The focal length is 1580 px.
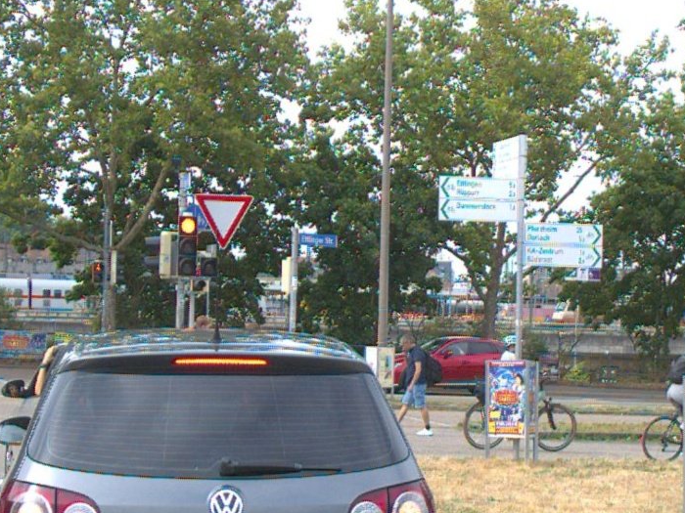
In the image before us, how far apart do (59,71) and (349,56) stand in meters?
9.80

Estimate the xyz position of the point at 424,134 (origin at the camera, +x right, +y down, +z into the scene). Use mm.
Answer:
(2377, -3405, 46485)

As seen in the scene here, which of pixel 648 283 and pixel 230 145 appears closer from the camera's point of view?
pixel 230 145

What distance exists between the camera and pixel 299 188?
46.6 m

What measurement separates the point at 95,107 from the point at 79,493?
126 ft

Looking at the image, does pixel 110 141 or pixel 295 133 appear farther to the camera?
pixel 295 133

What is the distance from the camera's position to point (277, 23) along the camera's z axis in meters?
42.8

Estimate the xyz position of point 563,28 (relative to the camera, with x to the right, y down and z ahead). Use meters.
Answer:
(6.70, -6.56, 48.42)

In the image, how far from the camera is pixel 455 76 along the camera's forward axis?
148ft

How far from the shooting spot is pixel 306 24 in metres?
43.8

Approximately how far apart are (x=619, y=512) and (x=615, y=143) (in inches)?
1363

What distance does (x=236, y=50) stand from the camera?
4540 centimetres

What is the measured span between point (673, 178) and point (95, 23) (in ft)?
61.4

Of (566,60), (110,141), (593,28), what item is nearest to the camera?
(110,141)

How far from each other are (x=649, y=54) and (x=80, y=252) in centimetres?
1842

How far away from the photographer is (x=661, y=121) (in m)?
50.2

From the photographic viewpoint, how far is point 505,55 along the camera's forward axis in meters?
44.0

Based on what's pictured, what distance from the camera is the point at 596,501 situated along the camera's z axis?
13.8 m

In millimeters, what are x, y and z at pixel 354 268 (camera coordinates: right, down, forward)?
(369, 333, 46847)

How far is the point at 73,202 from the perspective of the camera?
46328 millimetres

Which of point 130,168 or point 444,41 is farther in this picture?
point 444,41

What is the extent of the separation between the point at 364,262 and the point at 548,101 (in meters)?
7.08

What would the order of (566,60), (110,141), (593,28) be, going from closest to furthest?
(110,141) → (566,60) → (593,28)
